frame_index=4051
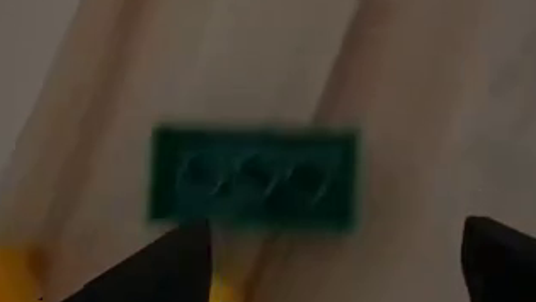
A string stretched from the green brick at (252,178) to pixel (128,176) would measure 5 cm.
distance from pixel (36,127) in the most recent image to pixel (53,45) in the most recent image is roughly 3 cm
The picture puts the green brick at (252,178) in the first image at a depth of 17 cm.
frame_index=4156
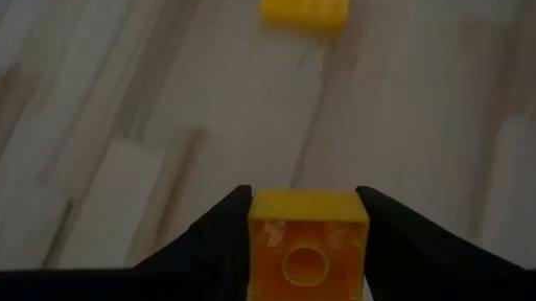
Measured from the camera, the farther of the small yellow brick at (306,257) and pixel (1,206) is pixel (1,206).
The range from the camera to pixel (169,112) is 25 cm.
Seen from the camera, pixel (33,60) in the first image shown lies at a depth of 20 cm.
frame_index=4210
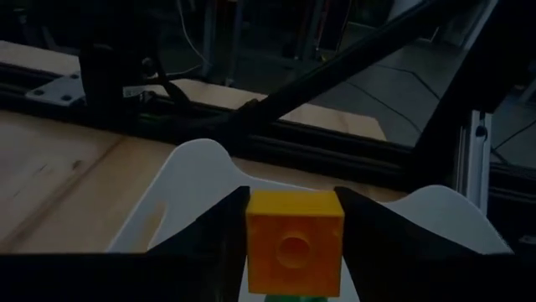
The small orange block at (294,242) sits 8 cm from the camera.
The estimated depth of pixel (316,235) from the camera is 8 cm.
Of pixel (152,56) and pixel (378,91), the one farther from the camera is pixel (378,91).
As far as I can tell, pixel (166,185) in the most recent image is 16 cm from the camera.
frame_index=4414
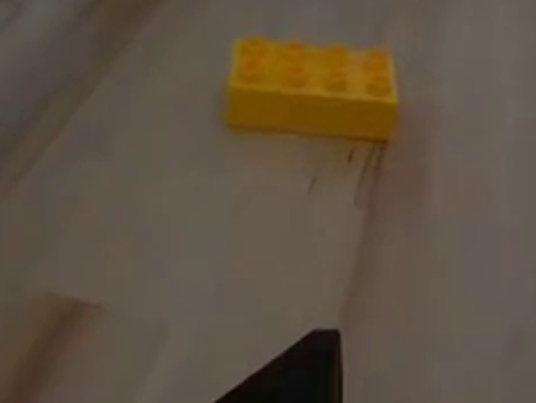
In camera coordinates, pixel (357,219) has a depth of 26 cm.
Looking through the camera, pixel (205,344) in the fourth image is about 22 cm away.
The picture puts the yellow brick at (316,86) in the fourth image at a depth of 28 cm.
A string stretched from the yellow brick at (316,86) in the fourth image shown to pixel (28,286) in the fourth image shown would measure 12 cm.
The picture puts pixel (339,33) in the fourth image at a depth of 35 cm.
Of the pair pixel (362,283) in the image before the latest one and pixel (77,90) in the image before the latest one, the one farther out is pixel (77,90) in the image before the latest one.
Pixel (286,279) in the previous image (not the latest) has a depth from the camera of 9 cm.
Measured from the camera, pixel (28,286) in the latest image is 23 cm away.
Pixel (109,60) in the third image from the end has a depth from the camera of 26 cm.
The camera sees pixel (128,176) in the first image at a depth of 19 cm.
